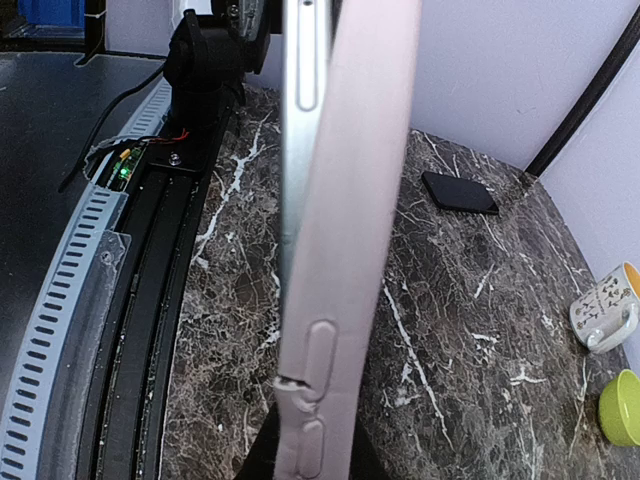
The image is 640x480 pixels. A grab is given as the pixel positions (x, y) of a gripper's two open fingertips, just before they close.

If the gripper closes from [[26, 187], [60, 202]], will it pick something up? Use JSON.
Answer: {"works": false, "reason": "misses"}

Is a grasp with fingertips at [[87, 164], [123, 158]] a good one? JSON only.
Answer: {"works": false, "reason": "misses"}

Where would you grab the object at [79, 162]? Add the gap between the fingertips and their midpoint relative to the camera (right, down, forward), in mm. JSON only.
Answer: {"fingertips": [[88, 122], [121, 131]], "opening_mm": 54, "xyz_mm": [-257, -142, 358]}

